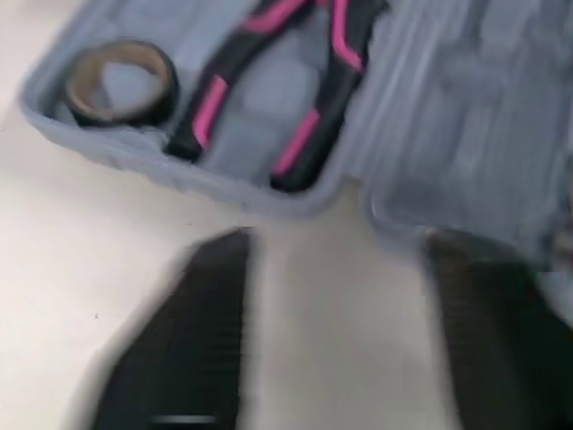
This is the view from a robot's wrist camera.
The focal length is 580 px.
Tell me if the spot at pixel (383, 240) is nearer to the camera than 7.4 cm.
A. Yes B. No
B
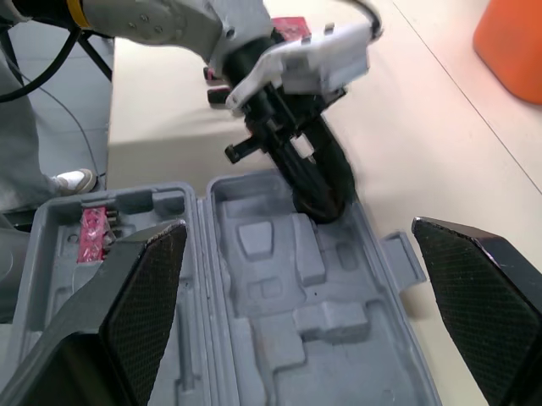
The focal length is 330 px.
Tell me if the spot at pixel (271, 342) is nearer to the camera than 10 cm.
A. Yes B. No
B
